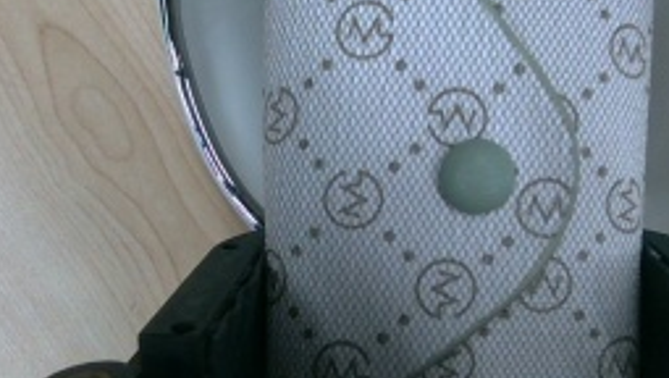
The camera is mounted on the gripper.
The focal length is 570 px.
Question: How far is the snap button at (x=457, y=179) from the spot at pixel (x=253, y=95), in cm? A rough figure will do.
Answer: 7

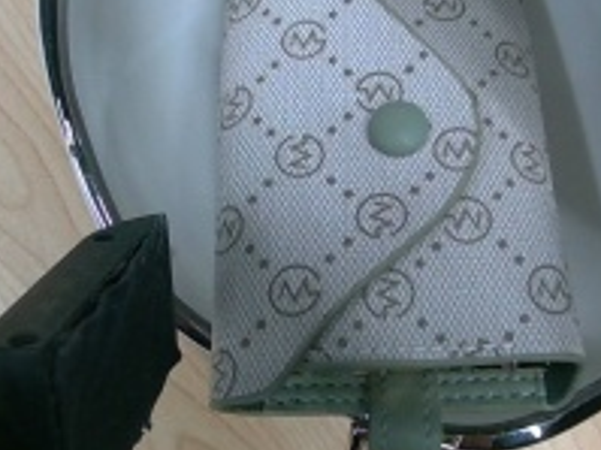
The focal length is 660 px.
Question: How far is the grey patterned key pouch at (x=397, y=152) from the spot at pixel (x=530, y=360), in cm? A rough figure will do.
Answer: 3

